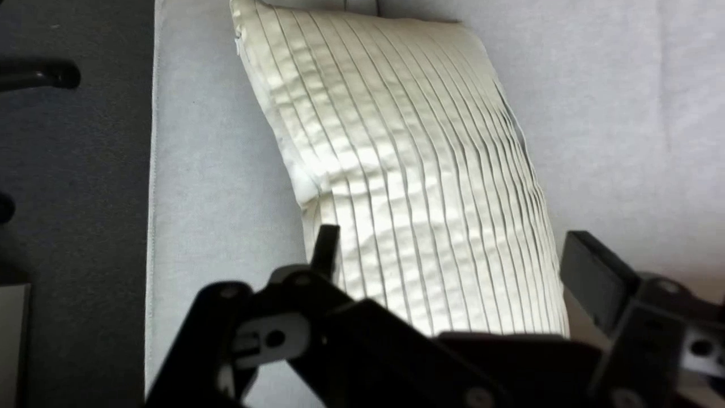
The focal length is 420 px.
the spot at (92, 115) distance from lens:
101.0 centimetres.
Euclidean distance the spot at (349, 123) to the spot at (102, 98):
99.7 centimetres.
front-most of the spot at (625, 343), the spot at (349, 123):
The spot at (625, 343).
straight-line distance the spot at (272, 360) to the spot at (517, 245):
23.3 centimetres.
